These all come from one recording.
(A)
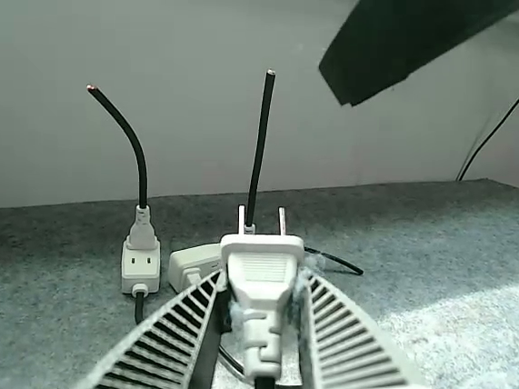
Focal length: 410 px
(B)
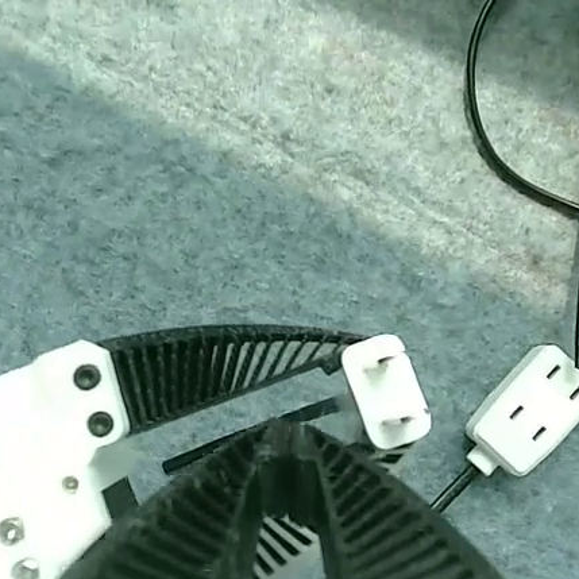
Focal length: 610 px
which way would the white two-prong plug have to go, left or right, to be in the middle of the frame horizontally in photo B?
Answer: Left
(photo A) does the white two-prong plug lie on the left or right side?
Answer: Left
